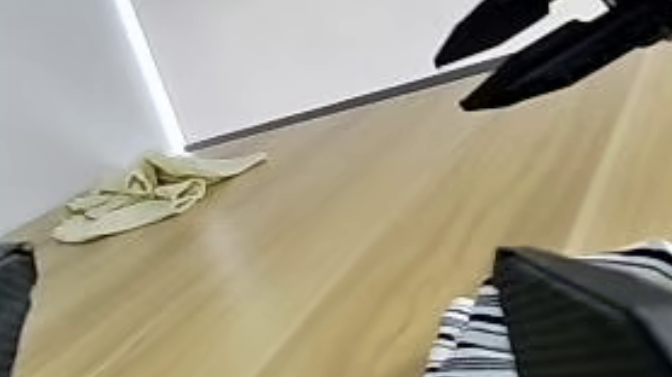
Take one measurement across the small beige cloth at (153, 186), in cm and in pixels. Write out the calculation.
Physical size ≈ 22.6 cm
Edges: (63, 217), (251, 154)
Apparent size = sqrt((251 - 63)^2 + (217 - 154)^2) = 198 px
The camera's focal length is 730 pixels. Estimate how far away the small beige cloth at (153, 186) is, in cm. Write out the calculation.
Distance = focal length * physical size / apparent size = 730 * 22.6 / 198 = 83.3 cm
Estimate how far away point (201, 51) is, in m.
1.030
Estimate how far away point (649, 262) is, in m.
0.307
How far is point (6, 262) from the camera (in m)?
0.087
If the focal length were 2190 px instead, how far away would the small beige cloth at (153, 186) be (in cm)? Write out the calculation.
Distance = focal length * physical size / apparent size = 2190 * 22.6 / 198 = 250.0 cm
